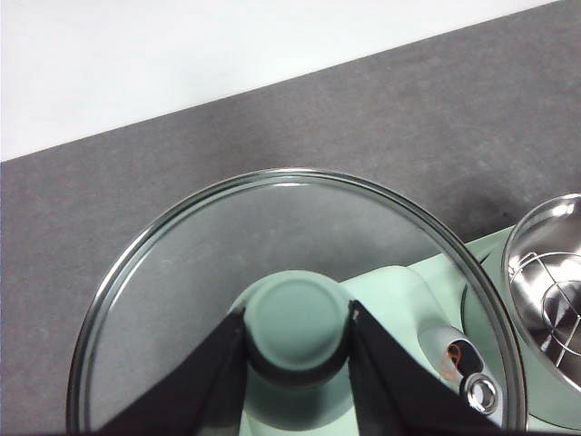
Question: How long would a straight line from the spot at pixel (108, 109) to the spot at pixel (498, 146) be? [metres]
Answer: 0.472 metres

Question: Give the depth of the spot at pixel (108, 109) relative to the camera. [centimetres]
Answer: 49.5 centimetres

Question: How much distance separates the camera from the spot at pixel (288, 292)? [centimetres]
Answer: 11.1 centimetres

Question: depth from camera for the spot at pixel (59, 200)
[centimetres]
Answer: 48.0 centimetres

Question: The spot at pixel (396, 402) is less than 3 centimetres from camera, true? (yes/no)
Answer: no

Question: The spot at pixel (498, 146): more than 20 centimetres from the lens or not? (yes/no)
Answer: yes

